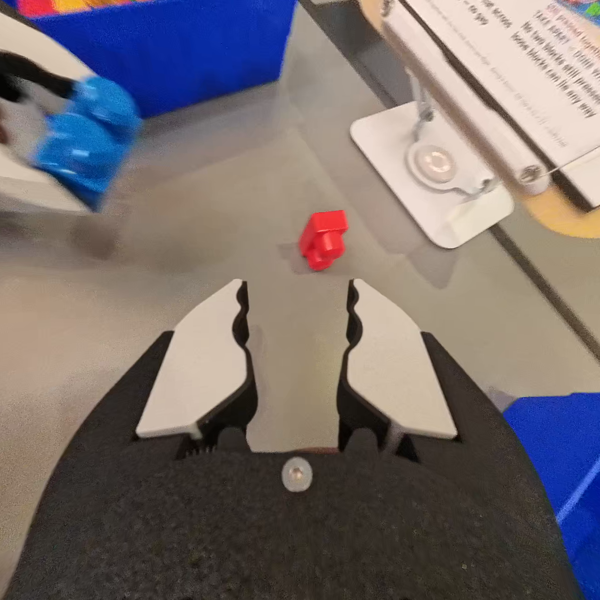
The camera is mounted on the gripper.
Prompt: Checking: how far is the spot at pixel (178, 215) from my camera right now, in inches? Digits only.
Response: 10.7

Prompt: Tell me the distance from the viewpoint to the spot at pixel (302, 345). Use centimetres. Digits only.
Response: 25.4

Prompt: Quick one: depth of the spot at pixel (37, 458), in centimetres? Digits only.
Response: 19.0

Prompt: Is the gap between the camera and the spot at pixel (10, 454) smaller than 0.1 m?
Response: No

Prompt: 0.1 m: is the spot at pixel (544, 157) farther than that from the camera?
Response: Yes

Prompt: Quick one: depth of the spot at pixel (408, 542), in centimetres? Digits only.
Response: 4.1

